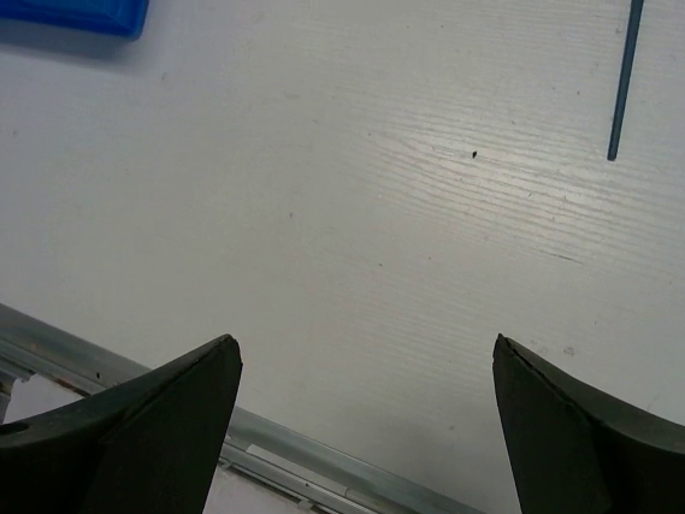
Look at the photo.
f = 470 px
- the shallow bright blue plastic tray at 108,17 approach-axis distance ahead of gripper: 10.5 inches
- the shallow bright blue plastic tray at 108,17 left/right of gripper: left
